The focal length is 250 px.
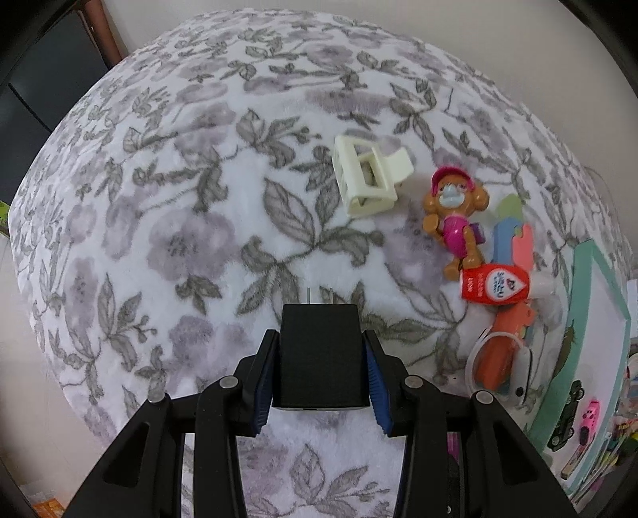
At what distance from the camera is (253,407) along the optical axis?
0.220 feet

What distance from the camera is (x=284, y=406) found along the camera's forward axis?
0.092m

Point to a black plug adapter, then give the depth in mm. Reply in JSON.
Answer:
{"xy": [319, 351], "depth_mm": 103}

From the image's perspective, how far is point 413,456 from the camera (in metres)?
0.045

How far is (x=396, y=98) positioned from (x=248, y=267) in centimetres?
20.8

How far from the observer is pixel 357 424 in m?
0.134

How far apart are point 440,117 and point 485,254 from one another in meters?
0.146

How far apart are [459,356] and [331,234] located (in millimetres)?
124

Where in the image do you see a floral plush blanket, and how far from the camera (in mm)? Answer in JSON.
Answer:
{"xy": [166, 222], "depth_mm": 159}

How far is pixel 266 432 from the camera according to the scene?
0.130 metres

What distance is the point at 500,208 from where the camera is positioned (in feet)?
0.535

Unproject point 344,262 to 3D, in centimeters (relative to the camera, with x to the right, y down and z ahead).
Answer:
(1.7, -0.7, 15.6)

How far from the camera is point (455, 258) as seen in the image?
15.0cm

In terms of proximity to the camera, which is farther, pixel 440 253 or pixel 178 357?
pixel 440 253

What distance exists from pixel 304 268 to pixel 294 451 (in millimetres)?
121

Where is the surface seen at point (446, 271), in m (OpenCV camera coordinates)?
(0.086, -0.002, 0.149)

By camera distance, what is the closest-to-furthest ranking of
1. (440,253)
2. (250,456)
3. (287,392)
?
1. (287,392)
2. (250,456)
3. (440,253)

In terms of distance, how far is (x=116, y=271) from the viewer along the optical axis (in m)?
0.149

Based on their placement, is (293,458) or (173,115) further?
(173,115)
